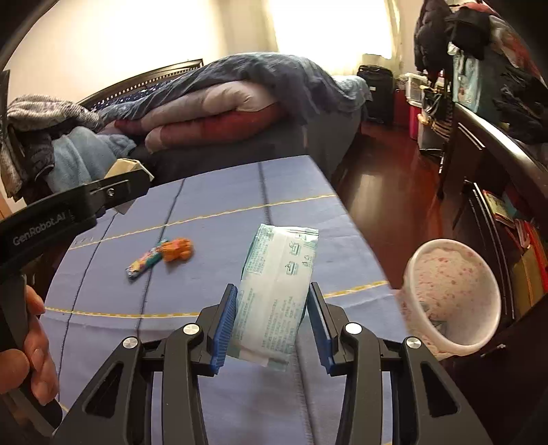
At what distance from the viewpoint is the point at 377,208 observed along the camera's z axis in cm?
102.7

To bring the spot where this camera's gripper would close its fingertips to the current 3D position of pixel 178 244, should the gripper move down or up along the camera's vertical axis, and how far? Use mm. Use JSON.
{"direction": "up", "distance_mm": 25}

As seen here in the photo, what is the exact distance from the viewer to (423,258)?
1.055 feet

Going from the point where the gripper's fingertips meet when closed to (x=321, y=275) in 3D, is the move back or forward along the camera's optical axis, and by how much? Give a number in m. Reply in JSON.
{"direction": "forward", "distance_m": 0.080}

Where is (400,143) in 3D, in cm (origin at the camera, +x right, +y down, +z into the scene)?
(127.9, -90.8, 164.0)

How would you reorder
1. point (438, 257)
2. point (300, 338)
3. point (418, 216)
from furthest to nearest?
point (418, 216) → point (438, 257) → point (300, 338)

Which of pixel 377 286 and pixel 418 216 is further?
pixel 418 216

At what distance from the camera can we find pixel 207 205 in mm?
329

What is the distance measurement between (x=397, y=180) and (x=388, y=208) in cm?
34.7

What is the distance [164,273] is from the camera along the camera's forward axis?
0.781 ft

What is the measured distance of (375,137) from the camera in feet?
5.72

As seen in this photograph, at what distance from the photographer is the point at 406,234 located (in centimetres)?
87.4

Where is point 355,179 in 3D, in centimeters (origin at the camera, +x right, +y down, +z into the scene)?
(54.2, -35.7, 123.6)

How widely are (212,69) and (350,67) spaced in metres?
2.58

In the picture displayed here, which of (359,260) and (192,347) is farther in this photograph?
(359,260)

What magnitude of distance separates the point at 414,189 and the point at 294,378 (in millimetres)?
1406

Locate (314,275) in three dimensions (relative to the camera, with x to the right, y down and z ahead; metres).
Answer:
(0.045, 0.041, 0.211)

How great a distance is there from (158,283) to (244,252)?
0.12 meters

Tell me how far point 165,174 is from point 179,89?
1.140 feet

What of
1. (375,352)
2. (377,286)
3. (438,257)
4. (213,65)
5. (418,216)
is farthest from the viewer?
(418,216)

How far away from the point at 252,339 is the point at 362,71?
2807mm

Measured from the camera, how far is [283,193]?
32.2cm

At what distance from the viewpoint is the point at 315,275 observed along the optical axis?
21.0 centimetres

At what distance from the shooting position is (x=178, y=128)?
561 mm

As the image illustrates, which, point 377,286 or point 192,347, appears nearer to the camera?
point 192,347

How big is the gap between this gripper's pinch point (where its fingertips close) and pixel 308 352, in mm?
75

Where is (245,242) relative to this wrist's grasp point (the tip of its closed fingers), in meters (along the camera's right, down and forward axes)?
(-0.032, -0.027, 0.128)
